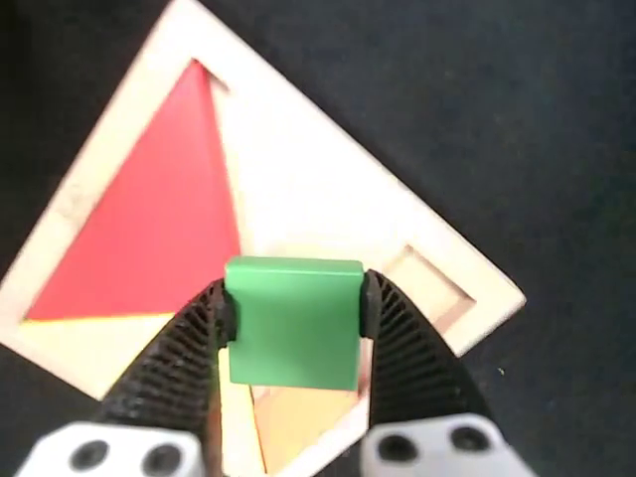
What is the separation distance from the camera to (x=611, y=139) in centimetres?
12.8

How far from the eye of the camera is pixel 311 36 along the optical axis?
0.386ft

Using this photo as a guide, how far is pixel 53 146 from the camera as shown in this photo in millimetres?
128

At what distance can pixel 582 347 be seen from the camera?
155 millimetres

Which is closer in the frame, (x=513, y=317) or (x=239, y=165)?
(x=239, y=165)

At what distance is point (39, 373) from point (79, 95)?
0.322 ft

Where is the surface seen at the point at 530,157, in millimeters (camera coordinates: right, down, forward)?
(63, -21, 130)

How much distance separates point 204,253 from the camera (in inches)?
5.32

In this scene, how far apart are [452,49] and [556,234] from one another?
0.065 m

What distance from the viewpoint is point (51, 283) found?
5.51 inches

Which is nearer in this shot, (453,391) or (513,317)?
(453,391)

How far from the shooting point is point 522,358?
15.7cm

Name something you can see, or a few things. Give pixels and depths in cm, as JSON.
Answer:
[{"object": "tray", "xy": [299, 113], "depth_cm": 12.4}, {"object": "red triangle", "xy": [150, 239], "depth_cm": 13.4}]

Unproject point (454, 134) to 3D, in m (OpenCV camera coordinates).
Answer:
(0.040, -0.027, 0.128)

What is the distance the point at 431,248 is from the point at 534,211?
33 mm

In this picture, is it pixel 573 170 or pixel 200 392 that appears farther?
pixel 573 170

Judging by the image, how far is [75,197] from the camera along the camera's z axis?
12.9 centimetres

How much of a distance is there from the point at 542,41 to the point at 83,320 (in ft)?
0.517
